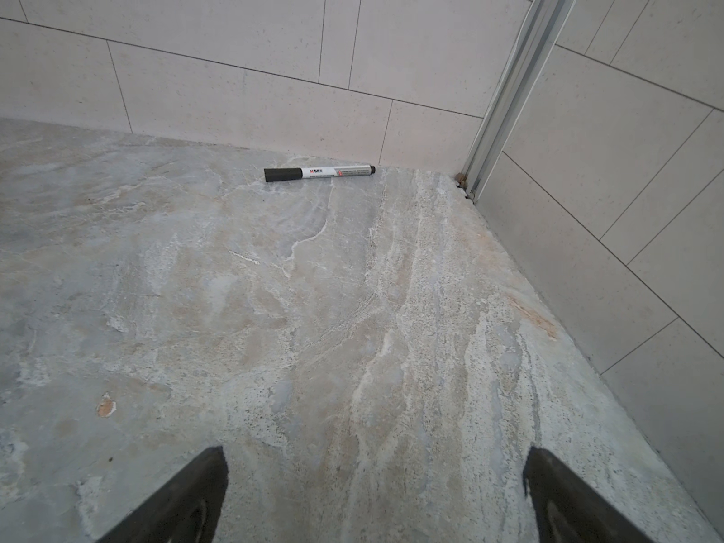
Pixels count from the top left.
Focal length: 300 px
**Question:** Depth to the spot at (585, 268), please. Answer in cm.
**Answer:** I'd say 32 centimeters.

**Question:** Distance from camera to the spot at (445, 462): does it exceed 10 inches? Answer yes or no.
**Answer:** No

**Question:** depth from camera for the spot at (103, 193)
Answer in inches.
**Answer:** Roughly 11 inches.

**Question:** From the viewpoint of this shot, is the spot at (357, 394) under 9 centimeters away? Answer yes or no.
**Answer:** No

